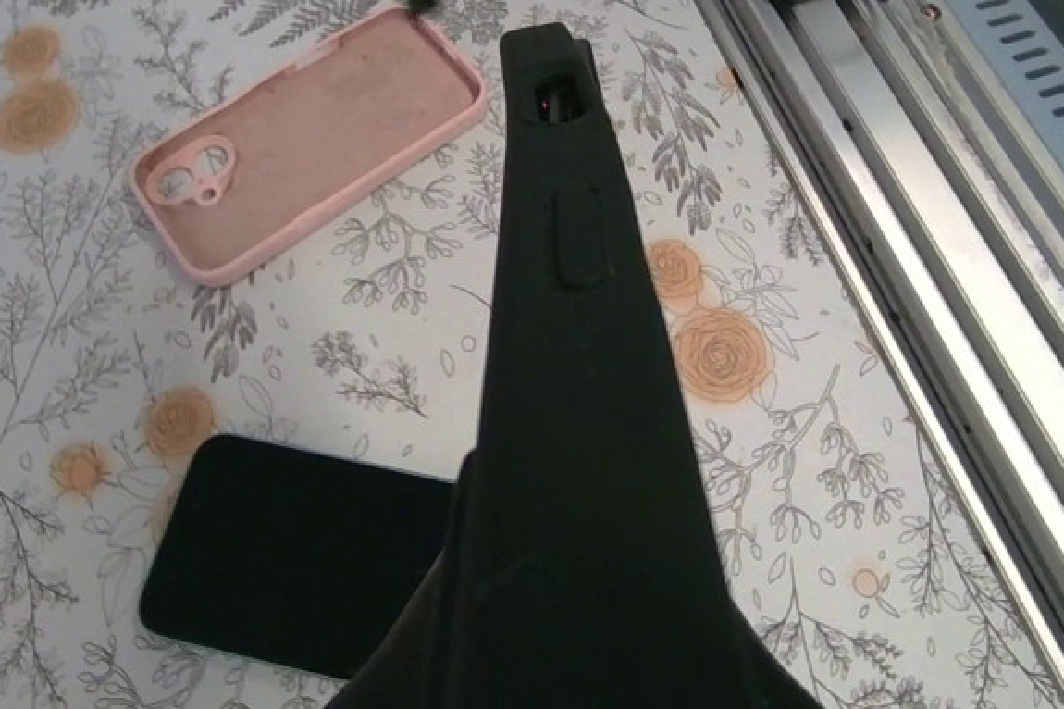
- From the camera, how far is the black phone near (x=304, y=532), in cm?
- 28.3 centimetres
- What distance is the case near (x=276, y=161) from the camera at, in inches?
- 14.0 inches
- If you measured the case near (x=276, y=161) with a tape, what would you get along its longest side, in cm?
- 15.4 centimetres
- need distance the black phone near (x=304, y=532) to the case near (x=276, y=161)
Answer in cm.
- 16.1 centimetres
